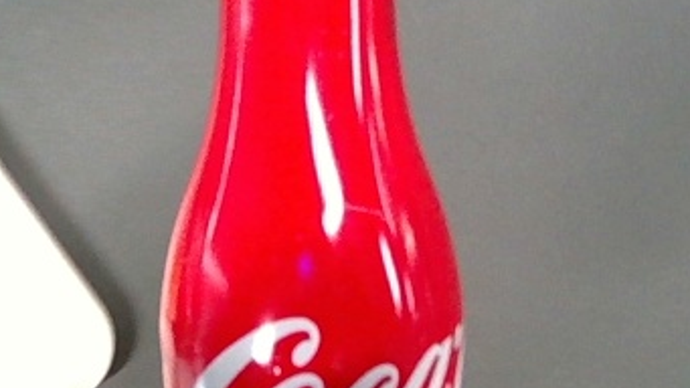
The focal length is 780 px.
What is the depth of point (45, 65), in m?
0.34
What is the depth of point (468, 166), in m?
0.37
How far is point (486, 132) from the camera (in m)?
0.36
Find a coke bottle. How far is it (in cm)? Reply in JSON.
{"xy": [312, 300], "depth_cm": 10.9}
